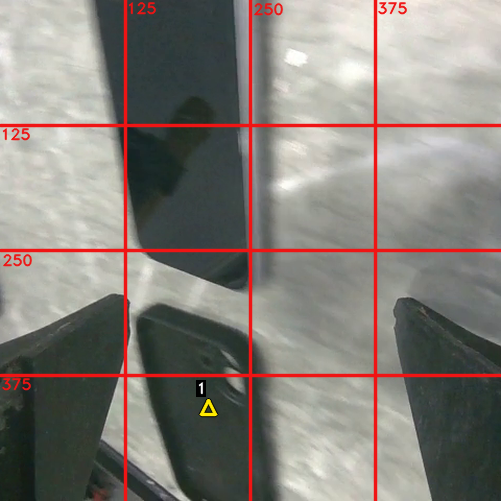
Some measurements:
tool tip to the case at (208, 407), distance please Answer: 127 mm
